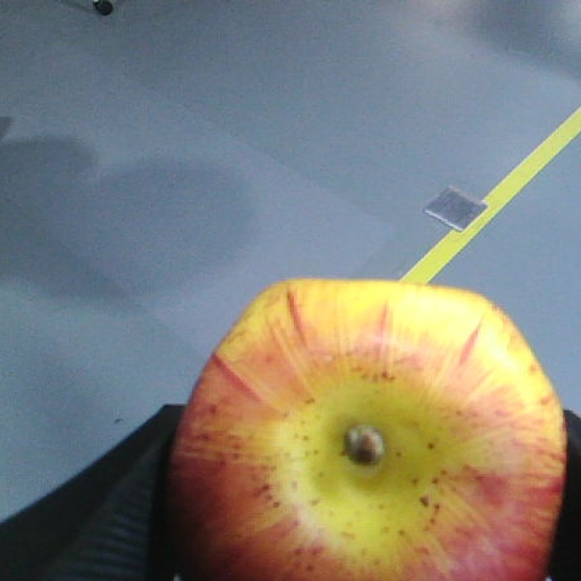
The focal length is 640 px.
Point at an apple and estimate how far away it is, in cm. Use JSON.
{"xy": [364, 477], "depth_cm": 10.1}
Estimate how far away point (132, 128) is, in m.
1.86
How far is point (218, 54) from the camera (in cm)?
208.2
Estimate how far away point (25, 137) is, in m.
1.85
